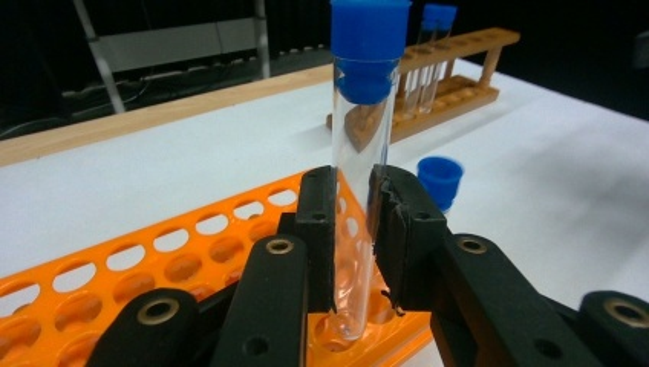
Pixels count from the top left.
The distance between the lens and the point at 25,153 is 34.9 centimetres.
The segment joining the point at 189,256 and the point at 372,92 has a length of 14.5 centimetres.
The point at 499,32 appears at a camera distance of 40.5 centimetres.
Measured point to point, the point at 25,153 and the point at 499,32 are 55.6 centimetres apart.
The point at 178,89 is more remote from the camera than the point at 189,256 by 171.0 centimetres.
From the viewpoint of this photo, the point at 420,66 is 31.4 centimetres away.
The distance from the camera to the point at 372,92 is 6.1 centimetres.
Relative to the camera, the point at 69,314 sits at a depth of 14.6 centimetres.
